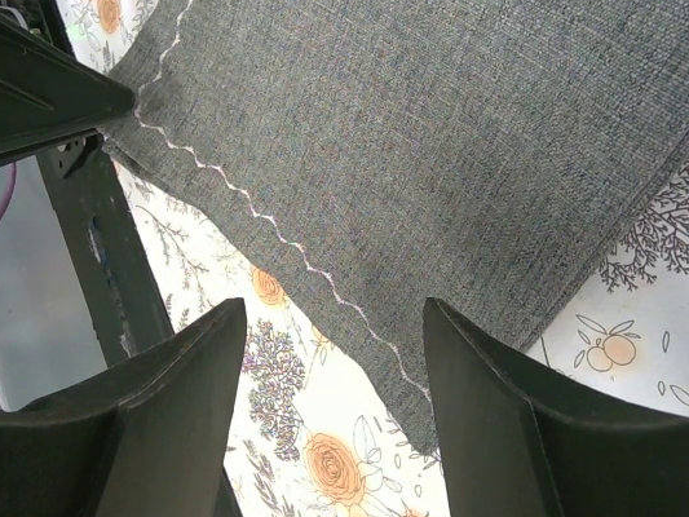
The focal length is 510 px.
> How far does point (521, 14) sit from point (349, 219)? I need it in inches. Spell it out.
four inches
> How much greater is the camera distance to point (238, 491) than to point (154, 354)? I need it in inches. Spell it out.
nine inches
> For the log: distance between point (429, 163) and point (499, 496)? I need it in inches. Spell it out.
five inches
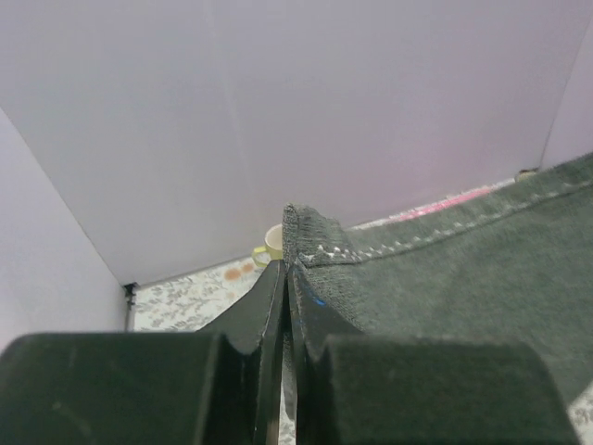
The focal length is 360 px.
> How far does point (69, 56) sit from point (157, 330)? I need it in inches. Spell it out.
twenty-two inches
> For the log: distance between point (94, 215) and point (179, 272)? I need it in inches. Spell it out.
ten inches
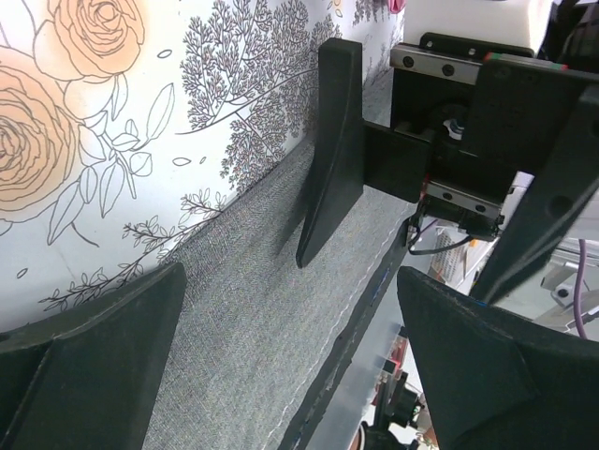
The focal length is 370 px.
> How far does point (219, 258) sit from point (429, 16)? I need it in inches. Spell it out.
six inches
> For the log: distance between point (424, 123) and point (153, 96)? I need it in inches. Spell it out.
six inches
